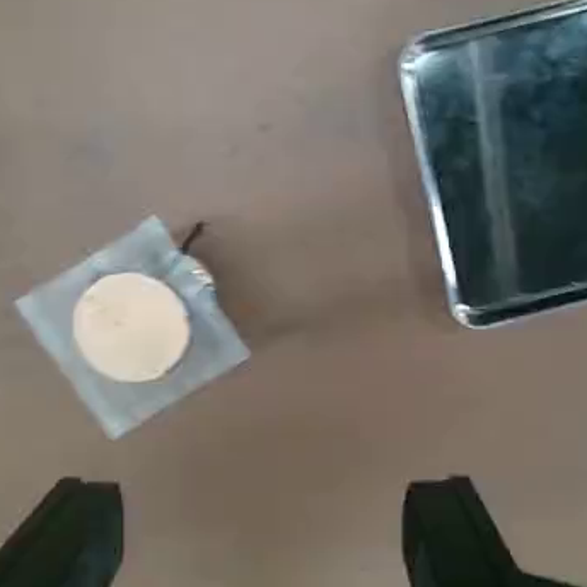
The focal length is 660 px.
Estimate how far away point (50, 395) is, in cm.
62.3
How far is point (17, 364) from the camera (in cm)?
61.5
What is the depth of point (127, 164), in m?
0.575
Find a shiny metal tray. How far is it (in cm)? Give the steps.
Pixel: (531, 103)
Edges: (514, 13), (577, 300)
Size in the image = sqrt((577 - 514)^2 + (300 - 13)^2) = 294 px
Actual size ≈ 26.0 cm
Depth = focal length * actual size / size in the image = 660 * 26.0 / 294 = 58.4 cm
